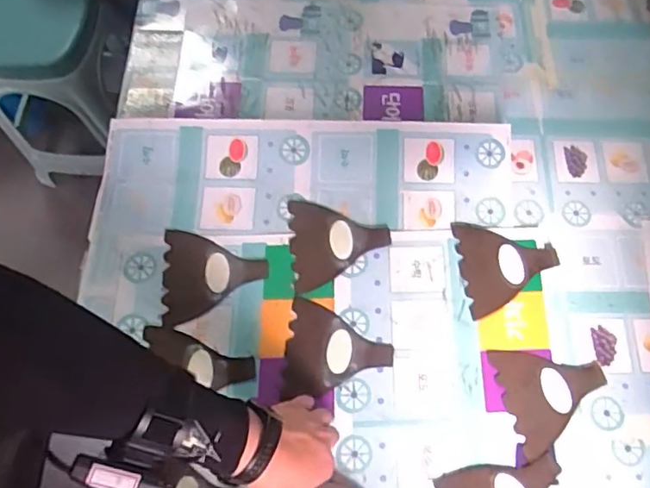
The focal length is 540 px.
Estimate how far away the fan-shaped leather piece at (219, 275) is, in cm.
64.2
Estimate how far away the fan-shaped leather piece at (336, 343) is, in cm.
62.5
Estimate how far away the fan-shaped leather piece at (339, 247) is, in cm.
65.8
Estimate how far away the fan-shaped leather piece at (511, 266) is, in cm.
65.4
